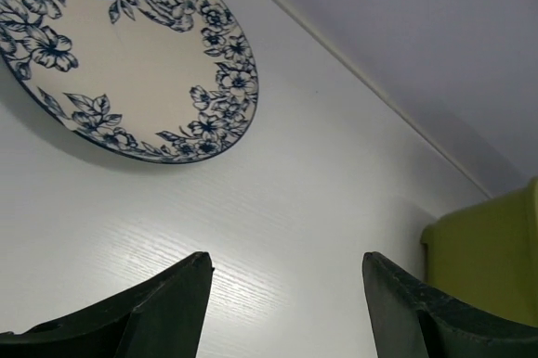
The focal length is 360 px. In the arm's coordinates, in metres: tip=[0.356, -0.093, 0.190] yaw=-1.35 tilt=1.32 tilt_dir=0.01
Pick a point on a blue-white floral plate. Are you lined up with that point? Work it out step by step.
Blue-white floral plate: pixel (131, 75)
Where the gripper would land if lowered vertically: (146, 303)
Error right in the picture ~ -0.044 m
Error up in the picture ~ 0.185 m
Picture right, in the arm's axes = (cos(yaw), sin(yaw)) = (cos(-1.35), sin(-1.35)) = (0.219, -0.976)
Picture up, in the arm's axes = (-sin(yaw), cos(yaw)) = (0.976, 0.219)
Move = error right * picture right + error up * picture up = -0.044 * (0.219, -0.976) + 0.185 * (0.976, 0.219) = (0.171, 0.083) m
Target = tip + move = (0.356, -0.093) + (0.171, 0.083) = (0.527, -0.010) m
Distance to move = sqrt(0.171**2 + 0.083**2) = 0.190 m
Lined up (within 0.02 m)? 0.190 >= 0.02, so no
